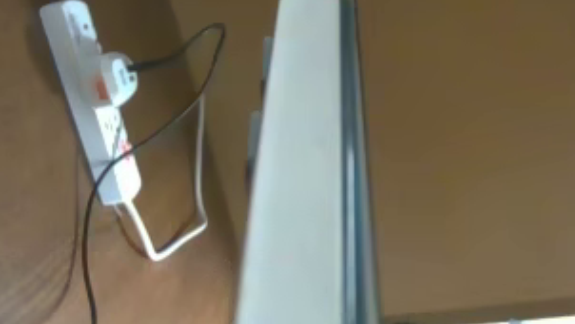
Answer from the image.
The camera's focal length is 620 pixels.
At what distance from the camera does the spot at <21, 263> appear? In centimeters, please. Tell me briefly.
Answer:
50.1 cm.
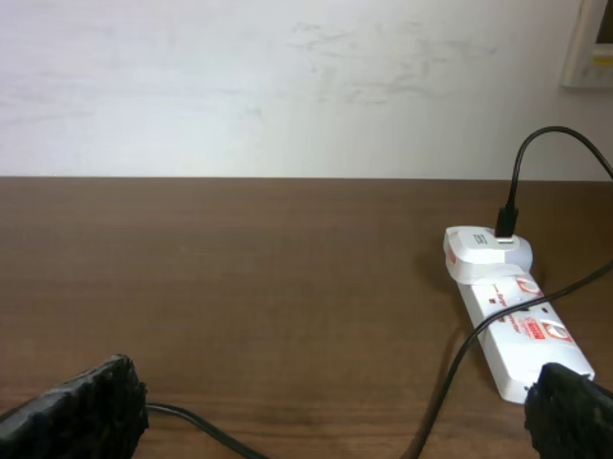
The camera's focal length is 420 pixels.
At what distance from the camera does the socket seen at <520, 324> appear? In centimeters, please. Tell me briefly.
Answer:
30.5 cm.
